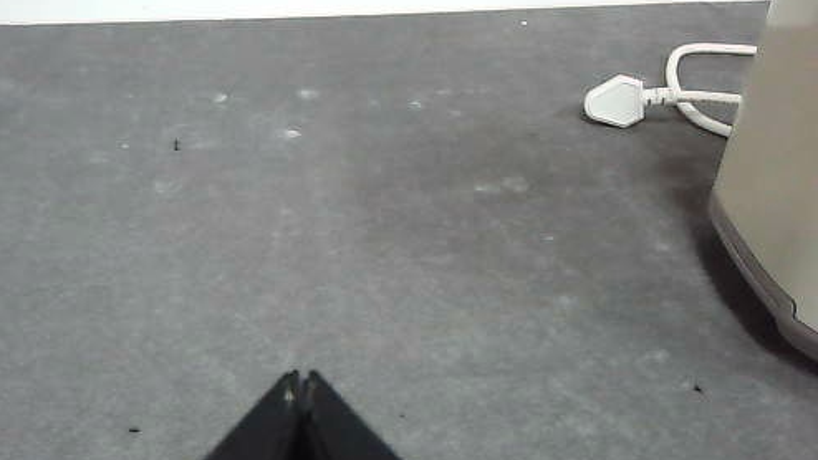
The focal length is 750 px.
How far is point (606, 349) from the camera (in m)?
0.32
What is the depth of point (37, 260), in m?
0.37
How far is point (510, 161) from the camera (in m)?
0.46
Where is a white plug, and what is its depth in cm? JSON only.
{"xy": [620, 98], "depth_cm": 50.4}
